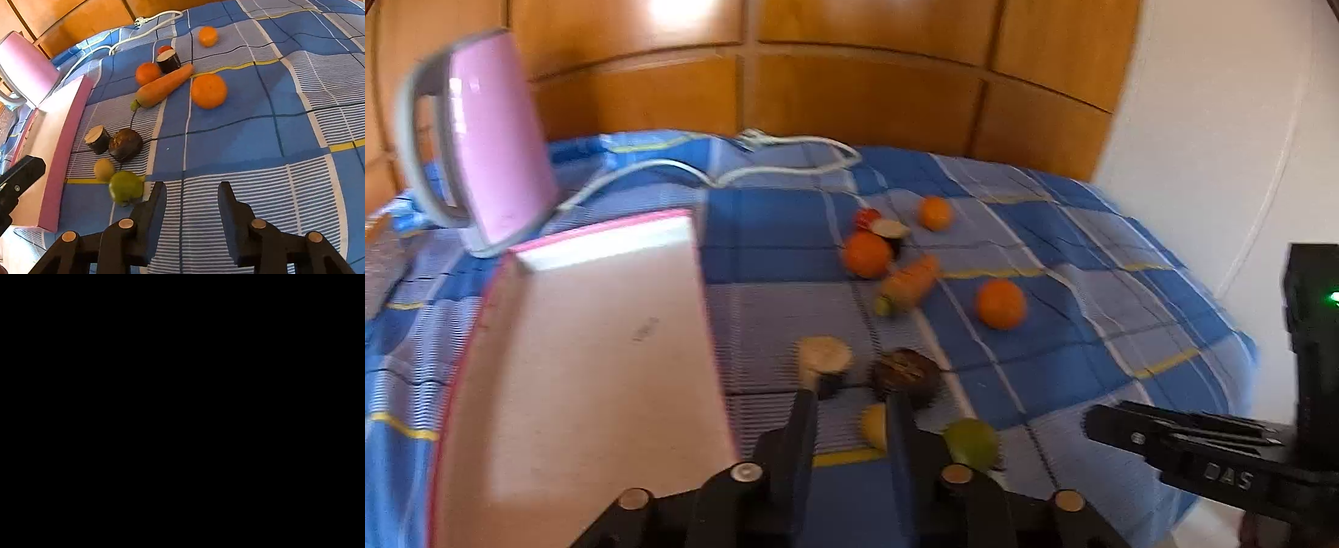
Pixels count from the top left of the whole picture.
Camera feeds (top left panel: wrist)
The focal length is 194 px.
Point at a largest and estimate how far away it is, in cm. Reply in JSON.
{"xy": [208, 91], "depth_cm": 20.0}
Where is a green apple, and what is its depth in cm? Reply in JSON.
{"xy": [125, 186], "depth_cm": 16.1}
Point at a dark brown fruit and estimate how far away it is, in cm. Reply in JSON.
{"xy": [125, 148], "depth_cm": 19.6}
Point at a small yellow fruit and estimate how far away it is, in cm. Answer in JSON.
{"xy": [103, 168], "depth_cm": 19.0}
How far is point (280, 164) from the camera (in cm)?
15.0
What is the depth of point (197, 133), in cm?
19.7
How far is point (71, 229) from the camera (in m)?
0.17
